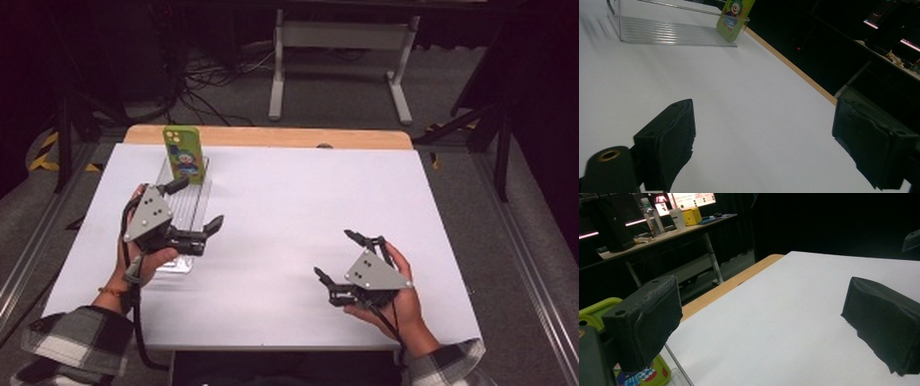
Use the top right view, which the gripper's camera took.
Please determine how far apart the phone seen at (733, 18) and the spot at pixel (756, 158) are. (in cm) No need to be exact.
Approximately 29cm.
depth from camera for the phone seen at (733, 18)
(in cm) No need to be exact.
The phone seen at (733, 18) sits about 37cm away.
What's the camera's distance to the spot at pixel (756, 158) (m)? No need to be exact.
The depth is 0.22m.
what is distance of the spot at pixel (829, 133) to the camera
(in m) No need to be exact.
That's 0.33m.
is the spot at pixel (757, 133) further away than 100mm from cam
Yes
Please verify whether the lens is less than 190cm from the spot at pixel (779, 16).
Yes
